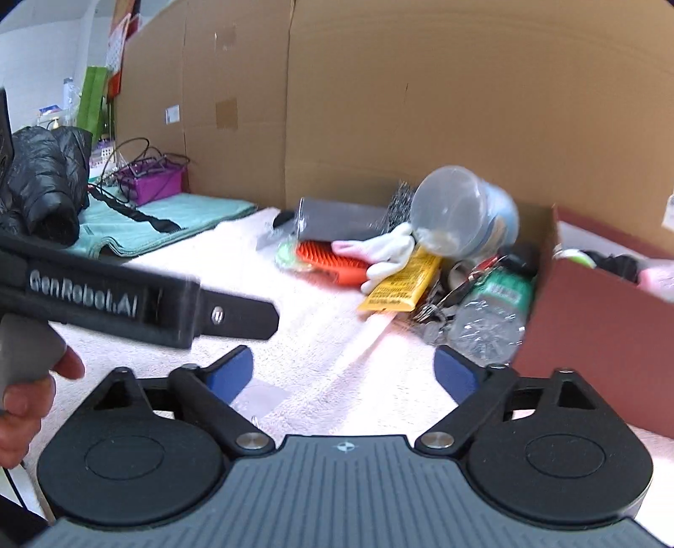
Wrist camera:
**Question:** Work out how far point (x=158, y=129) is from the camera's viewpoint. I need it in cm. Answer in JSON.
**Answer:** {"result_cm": 68.1}

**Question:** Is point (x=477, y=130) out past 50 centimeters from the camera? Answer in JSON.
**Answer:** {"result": false}

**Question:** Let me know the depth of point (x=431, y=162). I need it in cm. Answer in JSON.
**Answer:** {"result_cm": 37.4}

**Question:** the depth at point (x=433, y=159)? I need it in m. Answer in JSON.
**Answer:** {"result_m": 0.371}

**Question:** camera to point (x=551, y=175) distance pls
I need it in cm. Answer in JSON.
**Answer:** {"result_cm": 30.3}

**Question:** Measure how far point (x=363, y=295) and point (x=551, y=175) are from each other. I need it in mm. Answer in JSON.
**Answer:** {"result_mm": 275}

